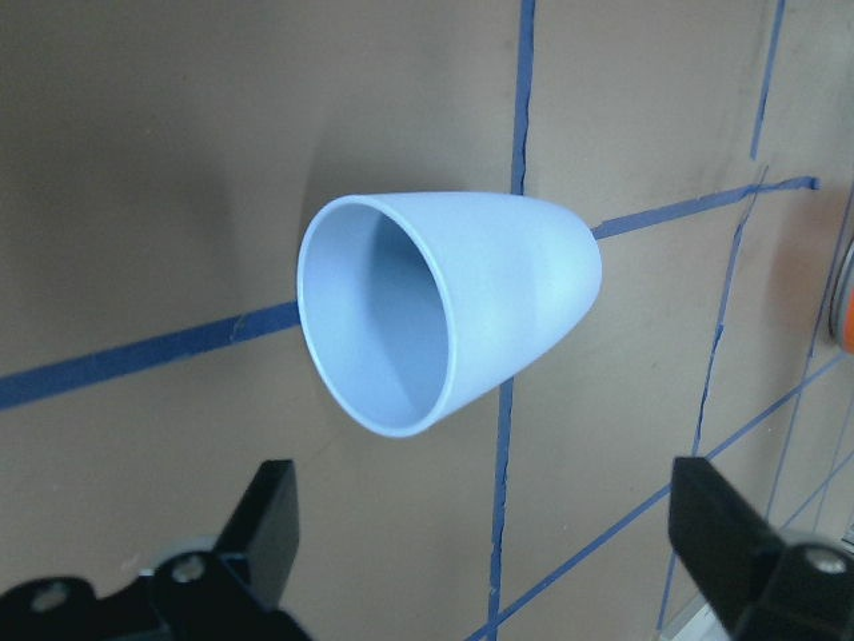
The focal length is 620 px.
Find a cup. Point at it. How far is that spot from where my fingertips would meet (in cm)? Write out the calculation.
Where the fingertips would meet: pixel (482, 469), depth ~ 15.9 cm
Cup: pixel (416, 341), depth ~ 24.5 cm
Forward = object depth - fingertip depth = 24.5 - 15.9 = 8.6 cm
Right of the fingertips ~ -2.0 cm
Down from the fingertips ~ -3.0 cm
Straight-line distance = sqrt(forward**2 + right**2 + down**2) = sqrt(8.6**2 + (-2.0)**2 + (-3.0)**2) = 9.3 cm
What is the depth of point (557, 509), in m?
0.402
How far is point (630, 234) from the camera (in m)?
0.365
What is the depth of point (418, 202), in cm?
19.5
